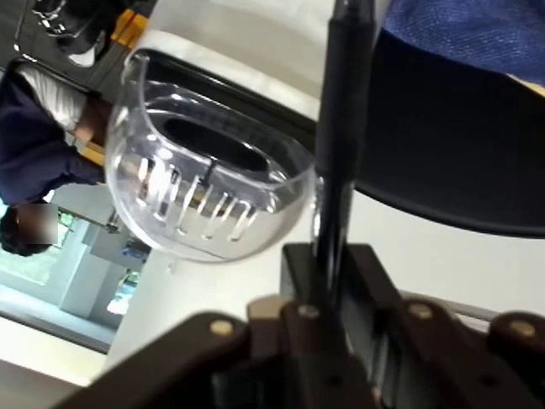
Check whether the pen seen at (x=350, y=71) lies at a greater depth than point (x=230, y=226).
no
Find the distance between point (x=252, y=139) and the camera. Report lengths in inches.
~12.8in
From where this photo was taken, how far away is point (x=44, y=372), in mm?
~4361mm
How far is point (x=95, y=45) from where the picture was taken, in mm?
~2617mm
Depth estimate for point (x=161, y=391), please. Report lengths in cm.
~9.9cm
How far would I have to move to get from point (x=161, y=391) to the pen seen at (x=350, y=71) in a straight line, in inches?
~3.3in
